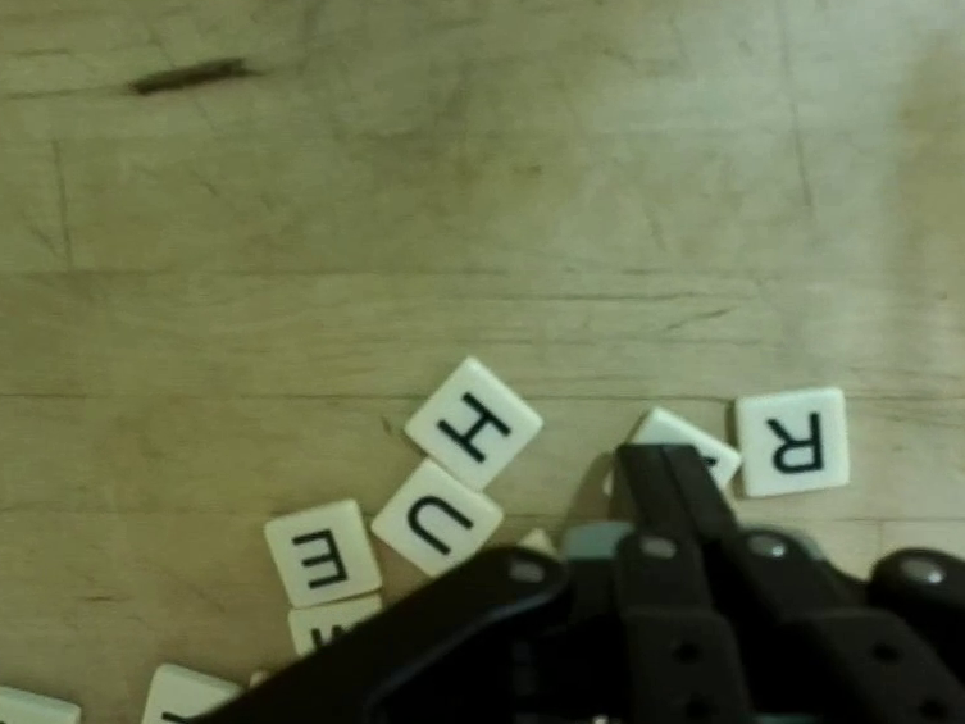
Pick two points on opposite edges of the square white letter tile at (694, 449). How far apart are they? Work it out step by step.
Real span: about 2.0 cm
Opposite edges: (641, 422), (737, 471)
Span in pixels = sqrt((737 - 641)^2 + (471 - 422)^2) = 108 px
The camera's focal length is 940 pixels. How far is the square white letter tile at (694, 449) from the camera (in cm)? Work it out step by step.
Distance from the camera = focal length * real span / span in pixels = 940 * 2.0 / 108 = 17.4 cm
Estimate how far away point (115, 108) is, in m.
0.165
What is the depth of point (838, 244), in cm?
16.4
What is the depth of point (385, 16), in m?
0.159
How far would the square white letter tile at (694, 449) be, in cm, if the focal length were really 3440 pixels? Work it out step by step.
Distance from the camera = focal length * real span / span in pixels = 3440 * 2.0 / 108 = 63.7 cm
